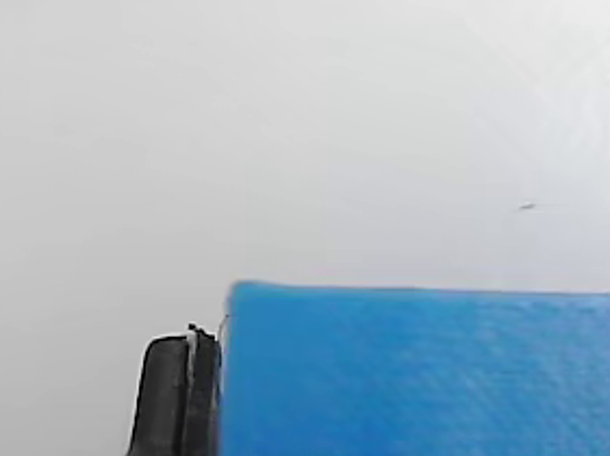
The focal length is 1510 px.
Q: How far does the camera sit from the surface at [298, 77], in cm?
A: 16 centimeters
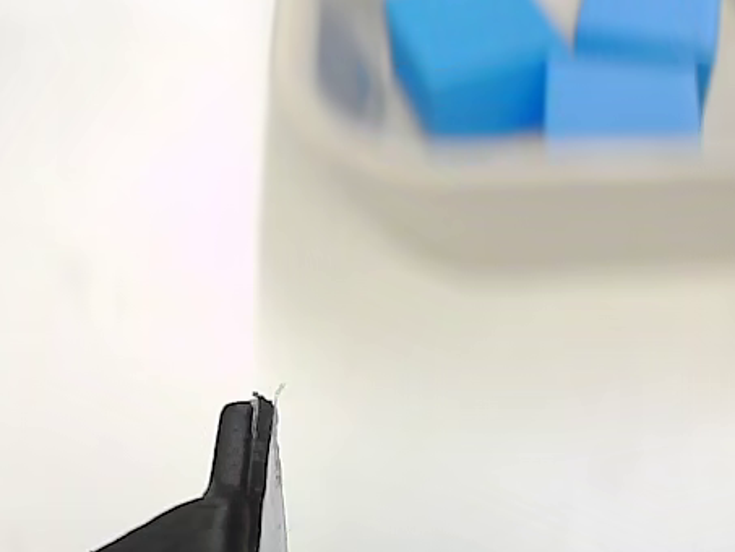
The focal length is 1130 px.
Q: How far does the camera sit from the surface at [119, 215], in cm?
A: 39 centimeters
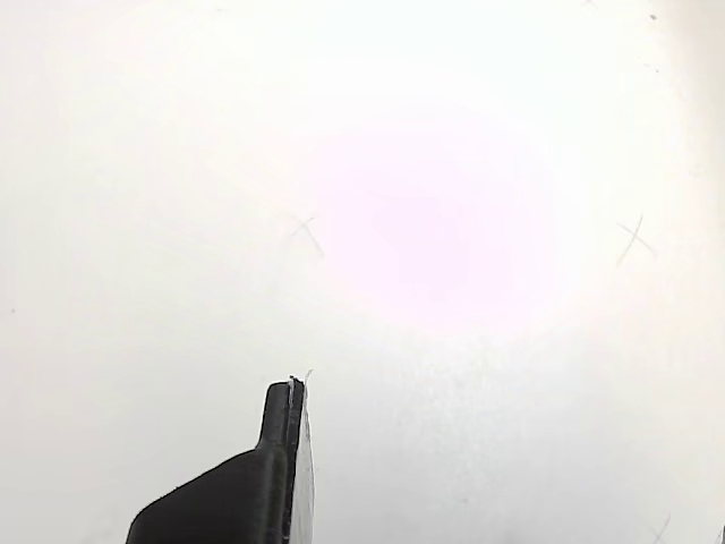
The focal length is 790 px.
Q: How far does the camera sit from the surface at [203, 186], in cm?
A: 24 centimeters
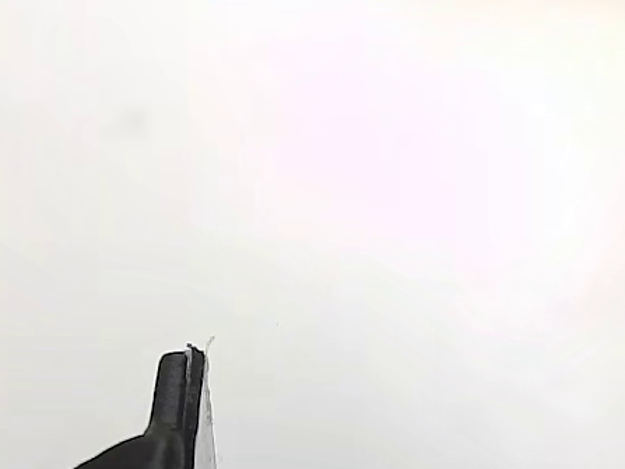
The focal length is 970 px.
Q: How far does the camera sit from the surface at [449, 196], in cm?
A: 30 centimeters
